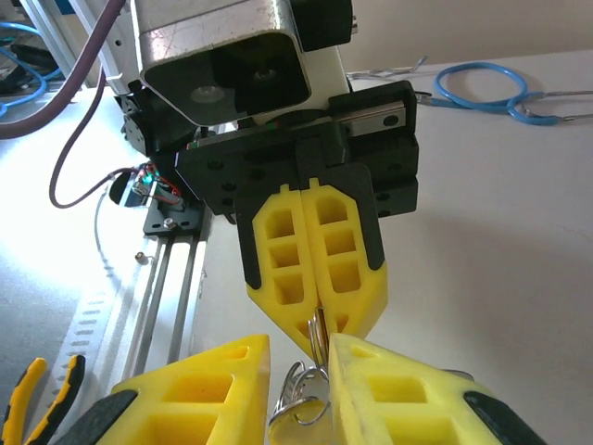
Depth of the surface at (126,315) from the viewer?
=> 36.2 cm
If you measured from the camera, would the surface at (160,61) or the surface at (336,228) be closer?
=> the surface at (160,61)
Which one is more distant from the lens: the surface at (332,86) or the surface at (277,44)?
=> the surface at (332,86)
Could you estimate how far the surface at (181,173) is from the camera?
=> 15.5 cm
